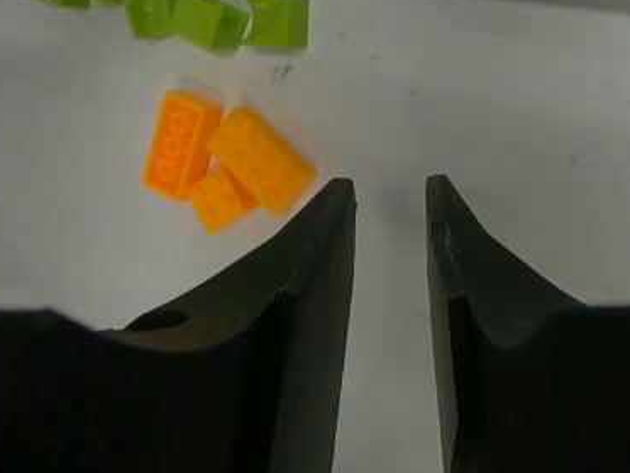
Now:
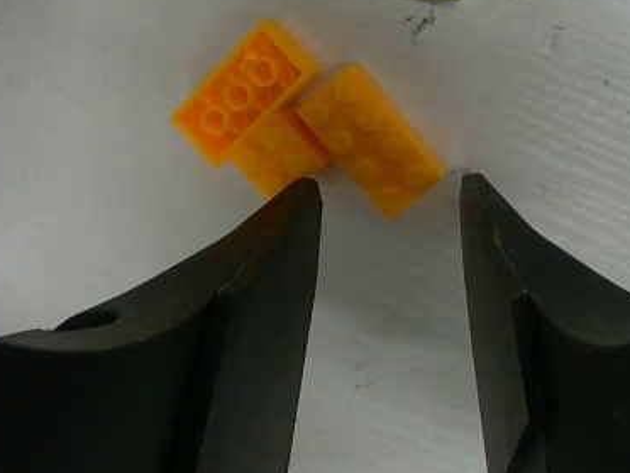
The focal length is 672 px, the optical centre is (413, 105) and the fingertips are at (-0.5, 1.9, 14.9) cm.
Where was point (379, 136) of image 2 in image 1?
[268, 158]
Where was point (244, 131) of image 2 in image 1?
[182, 170]
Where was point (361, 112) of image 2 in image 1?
[254, 143]
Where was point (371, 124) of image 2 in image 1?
[261, 150]
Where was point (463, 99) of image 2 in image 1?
[320, 120]
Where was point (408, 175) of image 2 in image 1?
[284, 181]
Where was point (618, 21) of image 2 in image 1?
[412, 44]
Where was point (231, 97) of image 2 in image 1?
[168, 147]
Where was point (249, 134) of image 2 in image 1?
[186, 172]
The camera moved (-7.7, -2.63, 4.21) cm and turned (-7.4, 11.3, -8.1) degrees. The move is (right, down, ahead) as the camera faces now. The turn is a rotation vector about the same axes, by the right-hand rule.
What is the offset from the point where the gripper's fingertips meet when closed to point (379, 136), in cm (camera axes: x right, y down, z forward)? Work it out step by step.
In image 1: (268, 158)
Lens distortion: small
Corrected for the turn = (268, 158) rotated by (7.4, -11.3, 8.1) degrees = (121, 40)
Shift in x = 121 - 379 = -258 px
Pixels from centre = 121 - 413 = -292 px
Depth = (focal length * move right - pixels from centre * move ahead) / shift = (672 * (-7.7) - (-292) * 4.21) / (-258) = (-5174.4 - (-1229.32)) / (-258) = -3945.08 / (-258) = 15.3 cm
Right of the camera = (x - centre x) * depth / focal length = (379 - 413) * 15.3 / 672 = -0.8 cm
Down from the camera = (y - centre y) * depth / focal length = (136 - 105) * 15.3 / 672 = 0.7 cm
From the fingertips = (right, down, depth) - fingertips = (-0.8, 0.7, 15.3) - (-0.5, 1.9, 14.9) = (-0.3, -1.2, 0.4) cm
Is that point where the fingertips would close? maybe
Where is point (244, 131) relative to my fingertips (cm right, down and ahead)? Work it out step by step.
In image 1: (182, 170)
Lens distortion: small
Corrected for the turn = (182, 170) rotated by (7.4, -11.3, 8.1) degrees = (20, 39)
Shift in x = 20 - 244 = -224 px
Pixels from centre = 20 - 413 = -393 px
Depth = (focal length * move right - pixels from centre * move ahead) / shift = (672 * (-7.7) - (-393) * 4.21) / (-224) = (-5174.4 - (-1654.53)) / (-224) = -3519.87 / (-224) = 15.7 cm
Right of the camera = (x - centre x) * depth / focal length = (244 - 413) * 15.7 / 672 = -3.9 cm
Down from the camera = (y - centre y) * depth / focal length = (131 - 105) * 15.7 / 672 = 0.6 cm
From the fingertips = (right, down, depth) - fingertips = (-3.9, 0.6, 15.7) - (-0.5, 1.9, 14.9) = (-3.4, -1.3, 0.8) cm
Is that point where the fingertips would close? no
